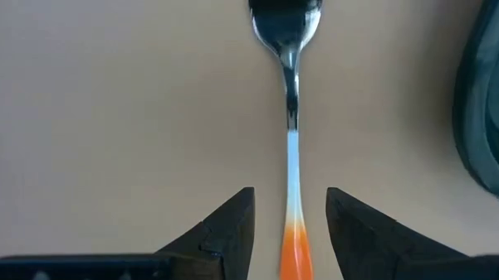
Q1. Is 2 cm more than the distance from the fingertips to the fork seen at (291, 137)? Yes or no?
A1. no

